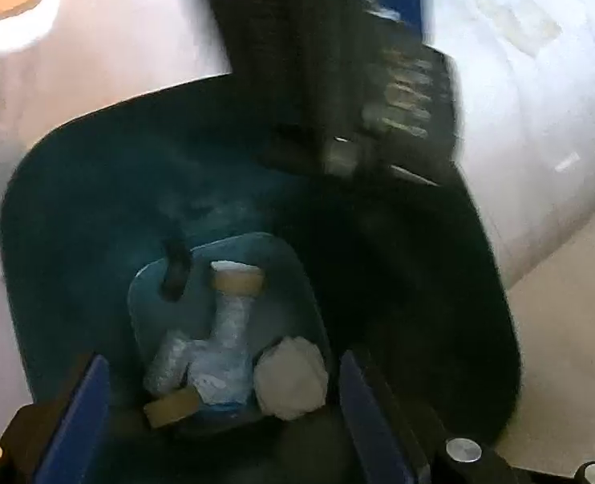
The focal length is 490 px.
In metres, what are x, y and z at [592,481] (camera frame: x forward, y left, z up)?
(0.066, -0.052, -0.040)

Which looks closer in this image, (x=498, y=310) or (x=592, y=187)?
(x=498, y=310)

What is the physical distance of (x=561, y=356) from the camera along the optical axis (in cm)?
23.6

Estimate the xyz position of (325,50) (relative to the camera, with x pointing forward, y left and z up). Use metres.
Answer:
(0.085, -0.006, 0.035)

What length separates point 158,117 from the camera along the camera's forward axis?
23.8 centimetres

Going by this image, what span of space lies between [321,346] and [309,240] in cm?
10.3

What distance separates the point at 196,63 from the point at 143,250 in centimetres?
24.4

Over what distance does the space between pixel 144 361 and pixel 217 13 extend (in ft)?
1.37

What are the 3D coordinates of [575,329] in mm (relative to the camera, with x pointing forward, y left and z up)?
(257, -167, -52)

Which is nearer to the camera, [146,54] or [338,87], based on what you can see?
[338,87]

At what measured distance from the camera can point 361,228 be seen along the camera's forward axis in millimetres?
358

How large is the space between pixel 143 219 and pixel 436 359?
243mm

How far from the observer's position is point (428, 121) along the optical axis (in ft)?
0.58

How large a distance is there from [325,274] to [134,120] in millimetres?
271

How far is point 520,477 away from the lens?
73 millimetres

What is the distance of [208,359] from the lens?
1.473 ft

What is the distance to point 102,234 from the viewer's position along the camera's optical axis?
33.3 centimetres

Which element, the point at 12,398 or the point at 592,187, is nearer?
the point at 12,398

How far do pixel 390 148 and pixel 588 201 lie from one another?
1.930ft

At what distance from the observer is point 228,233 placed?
48.1cm

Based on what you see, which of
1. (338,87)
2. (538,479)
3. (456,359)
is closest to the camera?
(538,479)

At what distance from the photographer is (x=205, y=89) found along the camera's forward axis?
0.773ft

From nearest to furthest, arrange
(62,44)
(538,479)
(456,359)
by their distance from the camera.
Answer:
(538,479) → (456,359) → (62,44)
